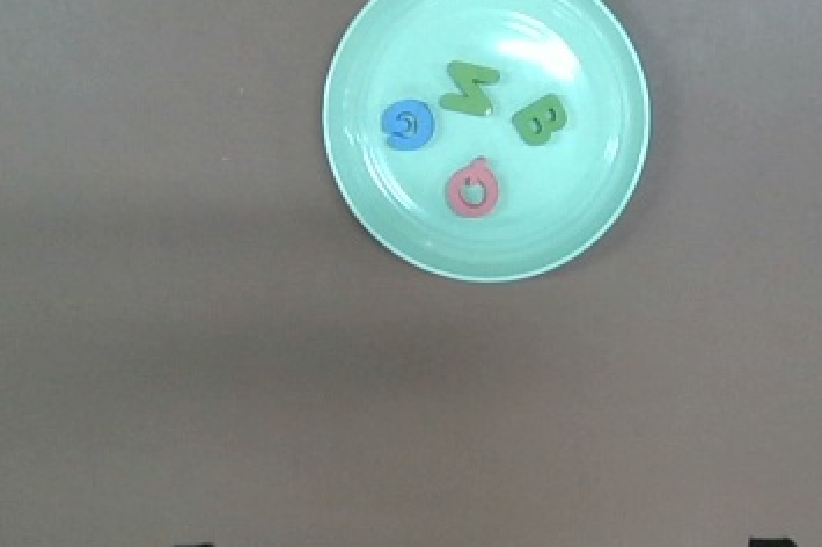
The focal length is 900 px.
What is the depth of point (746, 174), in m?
0.57
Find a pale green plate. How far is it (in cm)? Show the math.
Pixel: (387, 205)
Opposite edges: (323, 118), (649, 118)
Apparent size = 649 − 323 = 326 px
True size ≈ 20.0 cm
Distance = focal length × true size / apparent size = 900 × 20.0 / 326 = 55.2 cm
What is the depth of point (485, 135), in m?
0.57
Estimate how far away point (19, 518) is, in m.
0.62
